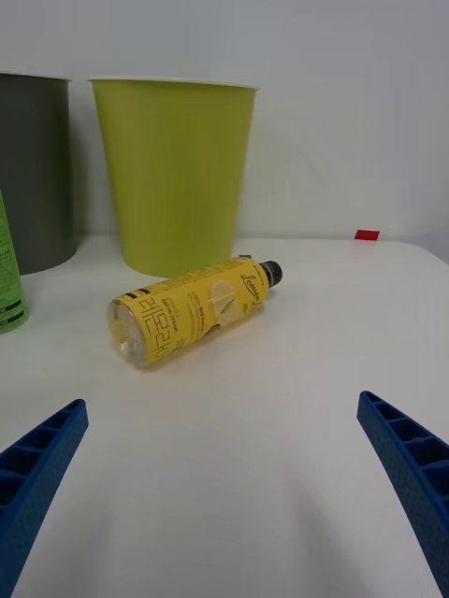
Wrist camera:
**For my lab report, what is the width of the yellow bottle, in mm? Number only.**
58

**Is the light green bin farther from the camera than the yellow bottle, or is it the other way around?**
light green bin

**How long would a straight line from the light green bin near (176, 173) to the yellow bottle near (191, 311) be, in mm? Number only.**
182

